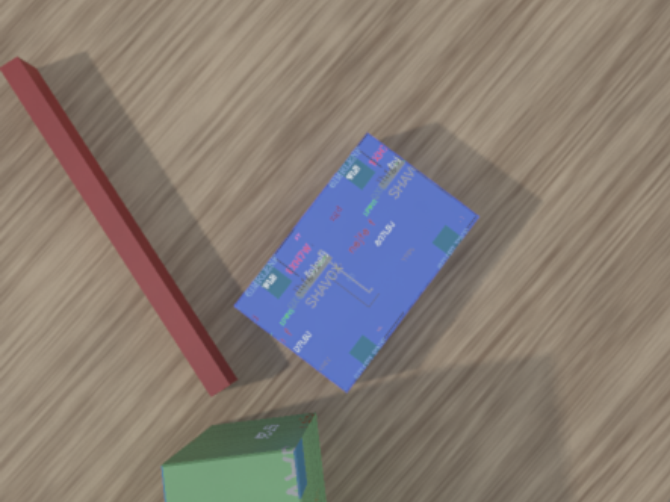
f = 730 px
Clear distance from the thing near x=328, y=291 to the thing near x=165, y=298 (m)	0.021
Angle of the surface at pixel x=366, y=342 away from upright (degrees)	90
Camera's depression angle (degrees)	85
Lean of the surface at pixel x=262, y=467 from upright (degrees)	90
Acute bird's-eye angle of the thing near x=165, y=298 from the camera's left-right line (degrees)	57
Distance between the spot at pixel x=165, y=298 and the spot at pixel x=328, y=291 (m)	0.072
